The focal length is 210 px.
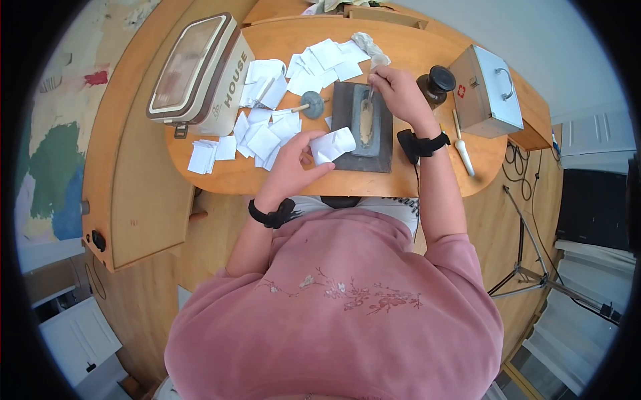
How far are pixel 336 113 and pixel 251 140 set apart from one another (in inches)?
8.69

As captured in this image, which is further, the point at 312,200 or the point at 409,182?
the point at 312,200

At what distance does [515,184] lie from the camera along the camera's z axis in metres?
1.04

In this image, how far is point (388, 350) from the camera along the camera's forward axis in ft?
0.61

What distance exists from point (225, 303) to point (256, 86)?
47.6cm

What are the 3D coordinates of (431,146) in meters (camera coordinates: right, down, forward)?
(0.181, -0.104, 0.320)

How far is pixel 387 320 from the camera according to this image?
0.23m

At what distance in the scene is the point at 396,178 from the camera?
0.51m

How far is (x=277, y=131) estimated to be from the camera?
46.1 centimetres

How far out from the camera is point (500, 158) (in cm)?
47.5

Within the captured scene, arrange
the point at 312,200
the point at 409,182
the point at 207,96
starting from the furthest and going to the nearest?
the point at 312,200
the point at 409,182
the point at 207,96

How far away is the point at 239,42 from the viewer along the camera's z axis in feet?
1.13

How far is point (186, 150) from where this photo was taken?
1.565 feet

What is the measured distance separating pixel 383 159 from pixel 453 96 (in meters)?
0.33

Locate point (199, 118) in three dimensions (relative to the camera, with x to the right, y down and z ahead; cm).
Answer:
(-26.6, -17.8, 33.3)

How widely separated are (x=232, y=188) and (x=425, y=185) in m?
0.47

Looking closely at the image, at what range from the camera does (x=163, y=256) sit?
3.697 ft

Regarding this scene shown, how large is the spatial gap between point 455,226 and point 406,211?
0.799 ft

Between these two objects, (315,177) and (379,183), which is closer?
(315,177)

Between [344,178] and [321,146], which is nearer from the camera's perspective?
[321,146]

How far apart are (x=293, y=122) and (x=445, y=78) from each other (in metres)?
0.36

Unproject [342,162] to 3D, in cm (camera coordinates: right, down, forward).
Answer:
(3.1, -9.6, 45.3)

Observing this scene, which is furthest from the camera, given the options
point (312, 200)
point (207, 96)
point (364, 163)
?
point (312, 200)
